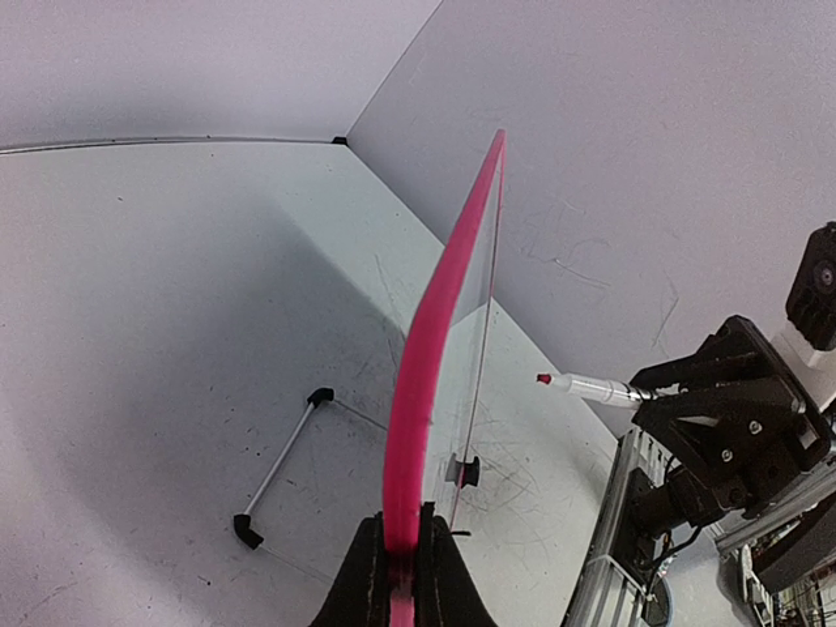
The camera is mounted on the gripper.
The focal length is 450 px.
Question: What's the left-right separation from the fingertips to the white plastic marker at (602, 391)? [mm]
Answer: 79 millimetres right

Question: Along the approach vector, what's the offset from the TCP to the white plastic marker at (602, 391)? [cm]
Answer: 7.4 centimetres

